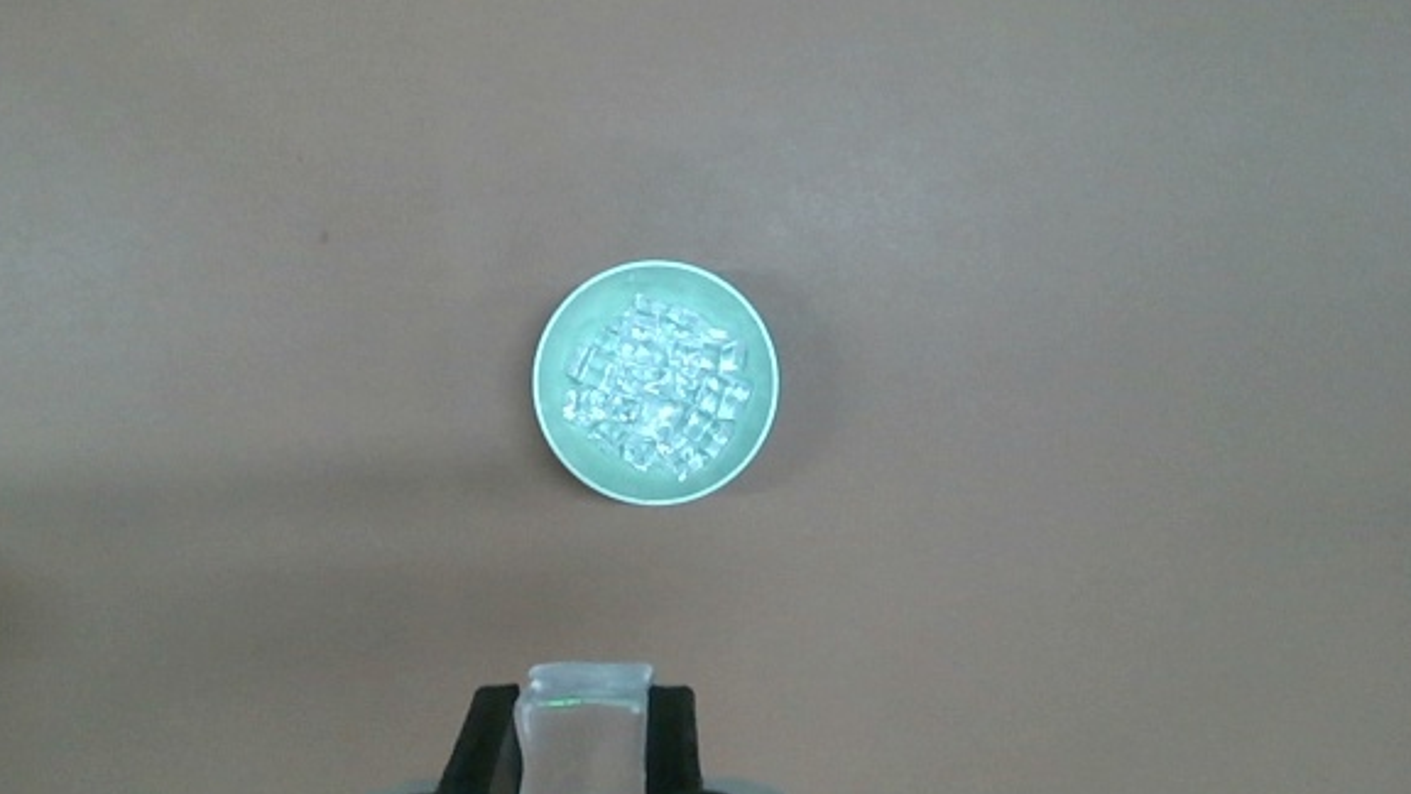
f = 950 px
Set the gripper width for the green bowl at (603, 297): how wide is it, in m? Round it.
Approx. 0.14 meters.
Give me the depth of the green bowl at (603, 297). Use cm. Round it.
Approx. 54 centimeters.
